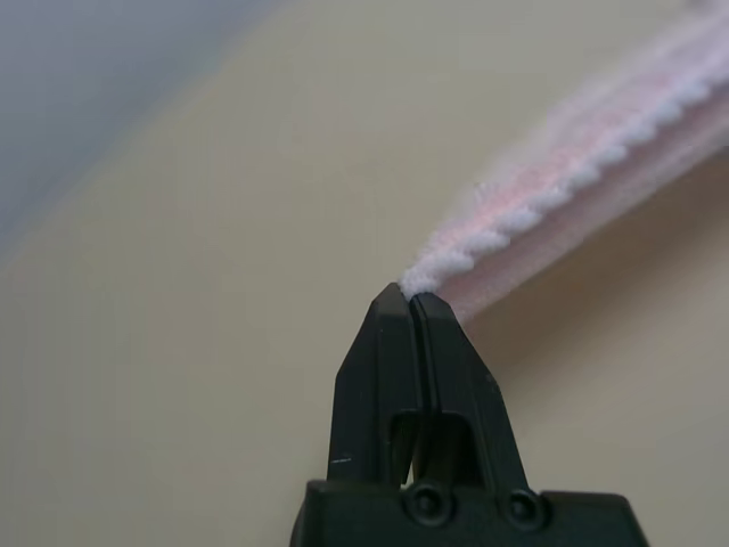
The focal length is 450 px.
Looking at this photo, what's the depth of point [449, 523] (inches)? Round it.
It's about 2 inches away.
